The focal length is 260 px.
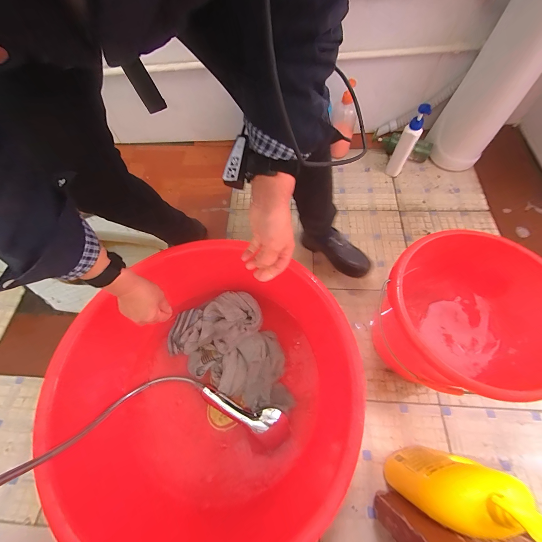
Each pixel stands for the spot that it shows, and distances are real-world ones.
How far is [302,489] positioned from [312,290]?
1.294 feet

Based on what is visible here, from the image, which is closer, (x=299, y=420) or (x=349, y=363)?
(x=349, y=363)

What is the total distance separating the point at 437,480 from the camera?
41.8 cm

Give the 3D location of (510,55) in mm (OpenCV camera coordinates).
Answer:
(640, -577, 684)

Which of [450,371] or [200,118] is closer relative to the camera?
[450,371]

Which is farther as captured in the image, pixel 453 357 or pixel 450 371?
pixel 453 357

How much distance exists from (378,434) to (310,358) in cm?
22.9

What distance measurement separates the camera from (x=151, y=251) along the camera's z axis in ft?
3.009

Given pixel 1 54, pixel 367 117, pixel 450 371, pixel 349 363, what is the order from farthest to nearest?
pixel 367 117 > pixel 349 363 > pixel 450 371 > pixel 1 54

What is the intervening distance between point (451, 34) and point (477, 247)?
0.646 meters

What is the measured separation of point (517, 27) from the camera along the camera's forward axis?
0.641 m

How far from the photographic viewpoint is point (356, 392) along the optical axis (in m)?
0.463

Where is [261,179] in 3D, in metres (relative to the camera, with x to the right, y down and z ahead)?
(-0.012, -0.121, 0.339)

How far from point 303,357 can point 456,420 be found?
0.388 meters

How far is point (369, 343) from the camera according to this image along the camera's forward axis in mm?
693

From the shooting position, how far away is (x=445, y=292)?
22.68 inches

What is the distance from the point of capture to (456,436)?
0.594 metres

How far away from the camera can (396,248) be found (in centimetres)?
81.4

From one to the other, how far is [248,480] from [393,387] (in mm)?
400

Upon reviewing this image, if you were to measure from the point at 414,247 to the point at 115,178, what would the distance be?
2.045 ft

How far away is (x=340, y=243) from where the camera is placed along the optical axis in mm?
716

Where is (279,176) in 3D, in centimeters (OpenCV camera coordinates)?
(1.1, -12.3, 33.1)

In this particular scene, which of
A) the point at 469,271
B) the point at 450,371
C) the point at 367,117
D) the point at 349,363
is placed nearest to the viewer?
the point at 450,371
